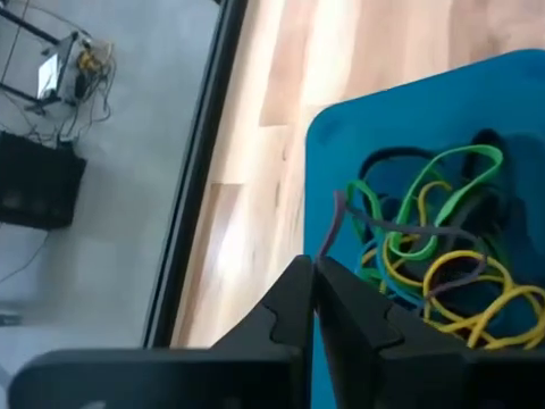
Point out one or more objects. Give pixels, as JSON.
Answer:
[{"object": "rubber bands", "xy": [443, 256]}]

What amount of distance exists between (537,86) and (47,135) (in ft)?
10.775

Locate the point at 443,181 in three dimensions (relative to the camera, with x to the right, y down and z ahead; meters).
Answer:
(0.097, -0.013, 0.205)

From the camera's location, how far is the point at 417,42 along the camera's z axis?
0.866 ft

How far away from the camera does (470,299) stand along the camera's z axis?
0.187 metres

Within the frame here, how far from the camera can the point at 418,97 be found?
0.623 feet

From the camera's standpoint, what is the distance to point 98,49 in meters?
2.863

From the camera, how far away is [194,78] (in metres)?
1.981

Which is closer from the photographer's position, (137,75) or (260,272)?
(260,272)

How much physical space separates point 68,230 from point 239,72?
7.918 feet

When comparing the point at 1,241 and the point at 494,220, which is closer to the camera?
the point at 494,220

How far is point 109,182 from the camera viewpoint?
7.348 ft

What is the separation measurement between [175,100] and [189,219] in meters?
1.846

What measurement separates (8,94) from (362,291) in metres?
4.090

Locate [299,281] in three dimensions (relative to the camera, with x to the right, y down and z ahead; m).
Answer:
(0.006, 0.018, 0.087)

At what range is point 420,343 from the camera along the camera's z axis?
5.8 centimetres

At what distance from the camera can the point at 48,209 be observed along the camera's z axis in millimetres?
2274

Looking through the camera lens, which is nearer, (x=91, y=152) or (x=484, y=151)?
(x=484, y=151)
